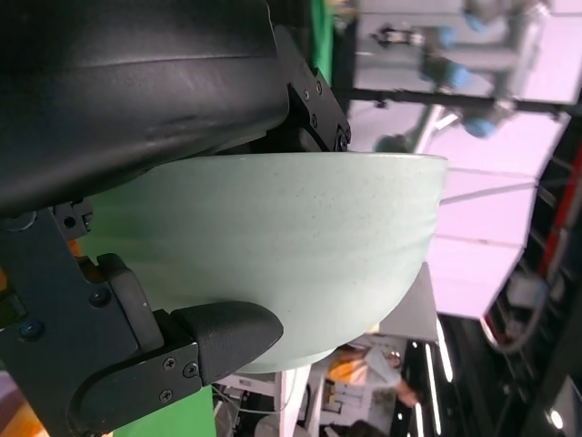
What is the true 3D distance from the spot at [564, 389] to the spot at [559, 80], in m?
3.49 meters

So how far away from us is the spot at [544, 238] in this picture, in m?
4.41 meters

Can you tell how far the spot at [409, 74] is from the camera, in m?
1.54 meters

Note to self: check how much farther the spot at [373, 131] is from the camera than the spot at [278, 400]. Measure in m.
0.58 meters

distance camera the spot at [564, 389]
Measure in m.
3.63 meters

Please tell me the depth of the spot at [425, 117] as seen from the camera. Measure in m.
1.31 meters

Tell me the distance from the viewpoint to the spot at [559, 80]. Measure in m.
1.61 meters

